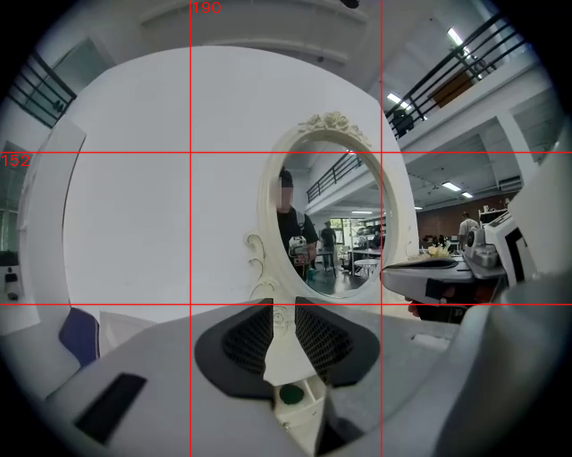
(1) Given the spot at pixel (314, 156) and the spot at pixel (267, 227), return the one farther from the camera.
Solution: spot at pixel (314, 156)
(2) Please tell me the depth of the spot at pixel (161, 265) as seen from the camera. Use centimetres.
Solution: 32
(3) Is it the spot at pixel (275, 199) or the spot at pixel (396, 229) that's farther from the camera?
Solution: spot at pixel (396, 229)
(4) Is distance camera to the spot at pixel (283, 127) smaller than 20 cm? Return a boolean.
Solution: false
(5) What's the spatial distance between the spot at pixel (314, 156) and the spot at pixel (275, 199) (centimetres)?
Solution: 23
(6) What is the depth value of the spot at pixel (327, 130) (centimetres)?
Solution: 41
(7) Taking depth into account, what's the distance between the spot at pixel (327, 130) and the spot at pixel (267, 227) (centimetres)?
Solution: 41
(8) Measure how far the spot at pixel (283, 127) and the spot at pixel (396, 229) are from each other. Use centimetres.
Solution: 55
